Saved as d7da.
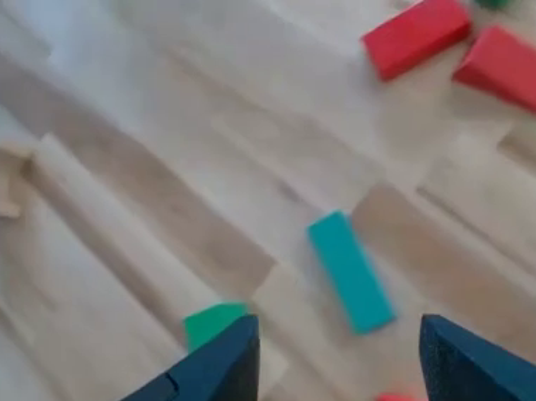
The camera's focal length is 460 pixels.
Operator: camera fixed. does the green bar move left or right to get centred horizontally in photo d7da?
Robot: left
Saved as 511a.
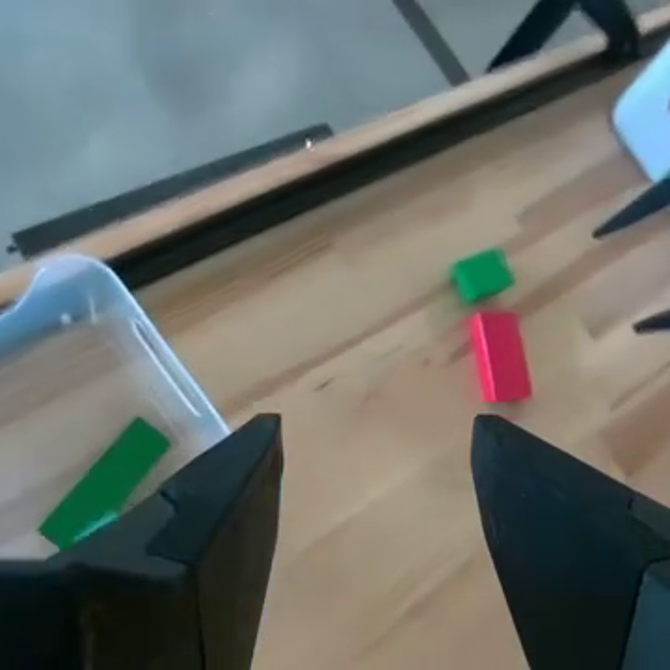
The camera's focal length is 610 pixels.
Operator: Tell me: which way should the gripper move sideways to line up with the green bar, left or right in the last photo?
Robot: left
